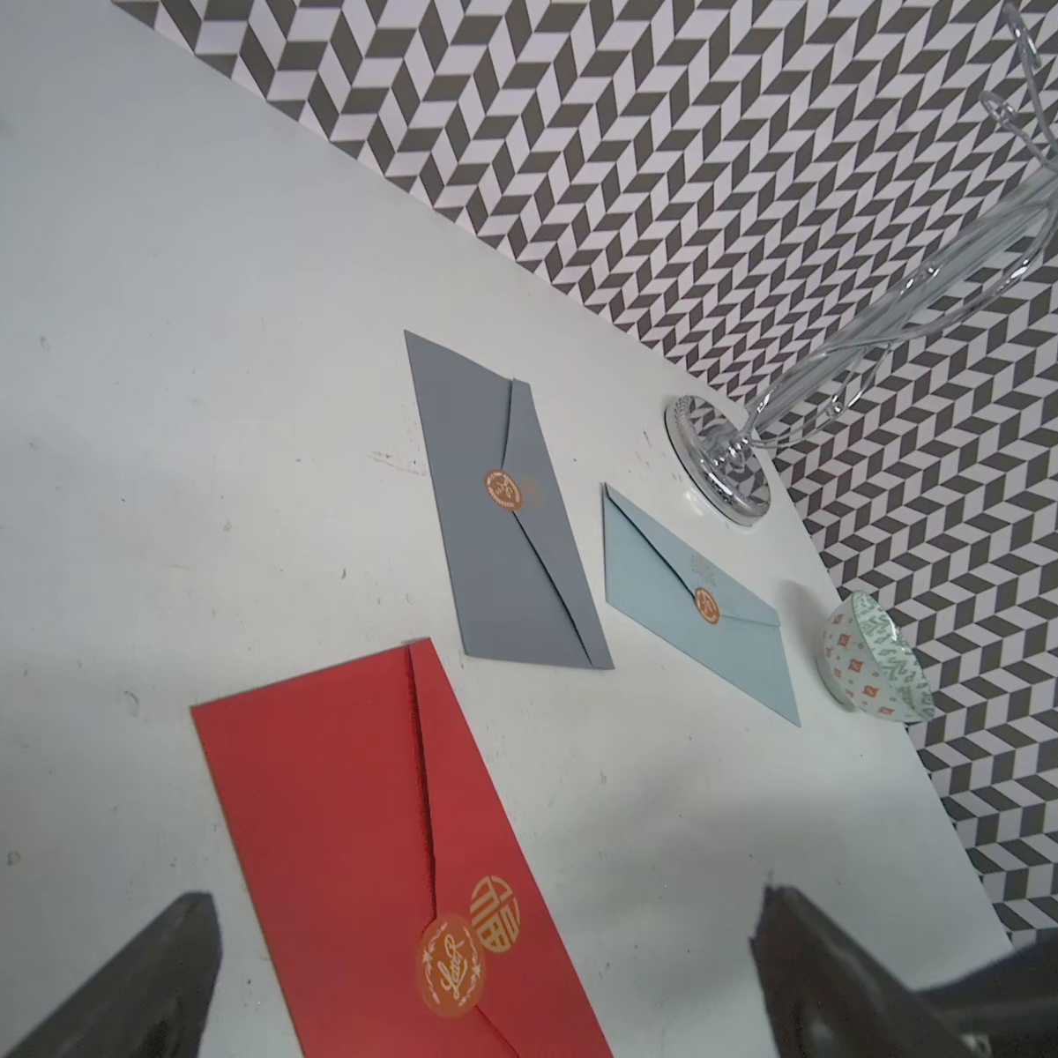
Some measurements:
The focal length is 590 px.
Distance of the round orange seal at pixel x=451, y=957 from the lens?
[A] 22.6 cm [B] 11.4 cm
Answer:
A
the depth at the small green-patterned dish?
[A] 104.5 cm [B] 50.3 cm
Answer:
B
Could you tell me the width of the small green-patterned dish?
[A] 8.4 cm [B] 13.5 cm
Answer:
A
